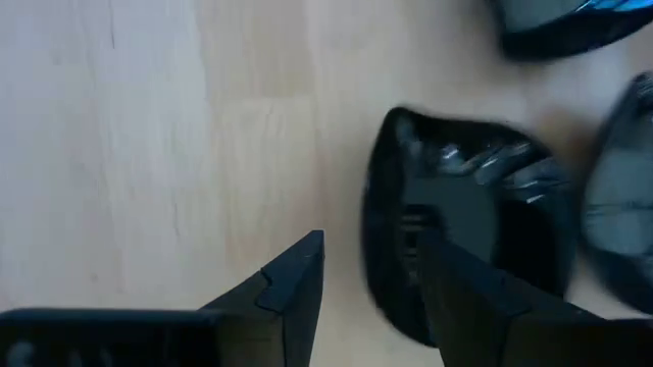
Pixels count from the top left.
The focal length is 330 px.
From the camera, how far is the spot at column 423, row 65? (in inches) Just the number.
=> 5.6
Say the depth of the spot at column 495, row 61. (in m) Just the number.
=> 0.145
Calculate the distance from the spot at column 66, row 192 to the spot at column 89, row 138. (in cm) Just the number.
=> 2.4
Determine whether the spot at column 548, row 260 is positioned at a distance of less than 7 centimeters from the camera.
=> No.
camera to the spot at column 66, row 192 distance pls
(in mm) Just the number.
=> 132
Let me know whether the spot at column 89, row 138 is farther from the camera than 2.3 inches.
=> Yes.
